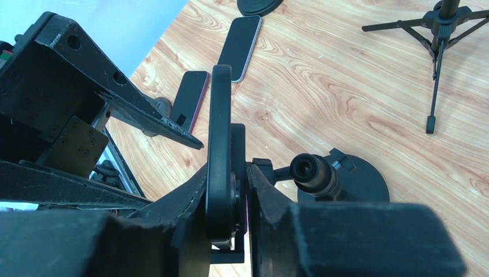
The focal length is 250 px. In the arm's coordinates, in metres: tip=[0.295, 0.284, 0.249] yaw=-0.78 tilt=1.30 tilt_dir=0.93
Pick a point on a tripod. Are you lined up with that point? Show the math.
Tripod: pixel (442, 19)
Where the gripper would land if it went straight down: (314, 207)
Error right in the picture ≈ 0.175 m
Error up in the picture ≈ 0.180 m
Picture right, in the arm's axes = (cos(yaw), sin(yaw)) = (cos(-0.78), sin(-0.78)) = (0.711, -0.703)
Picture up, in the arm's axes = (-sin(yaw), cos(yaw)) = (0.703, 0.711)
Move = error right × picture right + error up × picture up = 0.175 × (0.711, -0.703) + 0.180 × (0.703, 0.711) = (0.251, 0.005) m
New position = tip + move = (0.295, 0.284) + (0.251, 0.005) = (0.546, 0.289) m
Distance to move = √(0.251² + 0.005²) = 0.251 m
Lined up (within 0.02 m)? 0.251 ≥ 0.02, so no
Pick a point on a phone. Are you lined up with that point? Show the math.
Phone: pixel (243, 32)
Where the gripper would land if it went straight down: (314, 207)
Error right in the picture ≈ -0.101 m
Error up in the picture ≈ 0.348 m
Picture right, in the arm's axes = (cos(yaw), sin(yaw)) = (cos(-0.78), sin(-0.78)) = (0.711, -0.703)
Picture up, in the arm's axes = (-sin(yaw), cos(yaw)) = (0.703, 0.711)
Move = error right × picture right + error up × picture up = -0.101 × (0.711, -0.703) + 0.348 × (0.703, 0.711) = (0.173, 0.318) m
New position = tip + move = (0.295, 0.284) + (0.173, 0.318) = (0.468, 0.602) m
Distance to move = √(0.173² + 0.318²) = 0.362 m
Lined up (within 0.02 m)? 0.362 ≥ 0.02, so no
